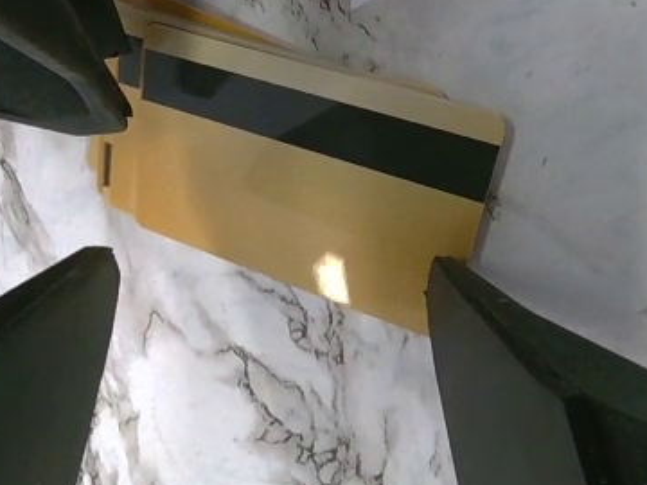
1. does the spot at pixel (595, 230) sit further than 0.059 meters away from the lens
Yes.
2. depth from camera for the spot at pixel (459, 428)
0.127 meters.
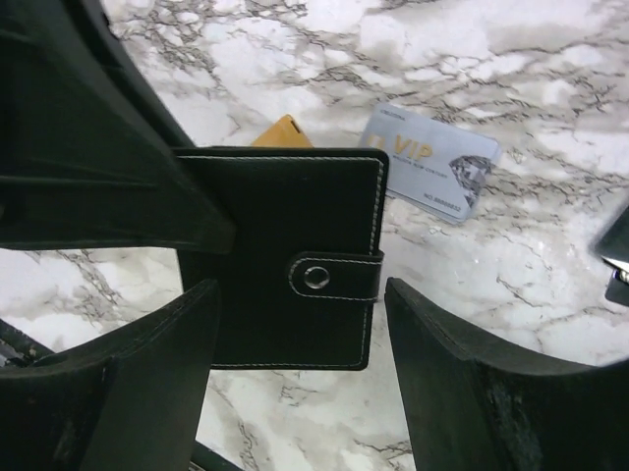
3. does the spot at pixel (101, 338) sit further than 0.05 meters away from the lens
Yes.
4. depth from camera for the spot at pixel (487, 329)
0.241 meters.
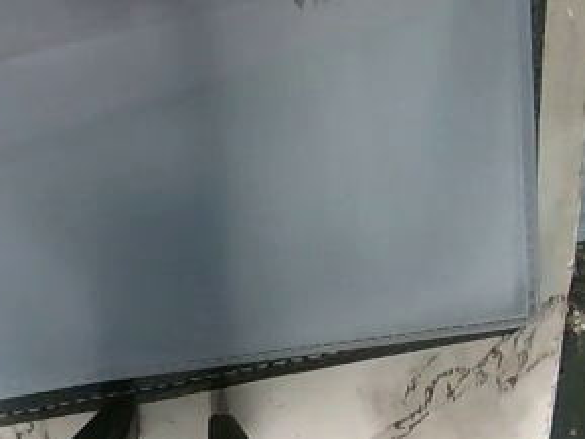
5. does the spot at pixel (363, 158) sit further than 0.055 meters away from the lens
Yes.
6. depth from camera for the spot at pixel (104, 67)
0.100 meters.
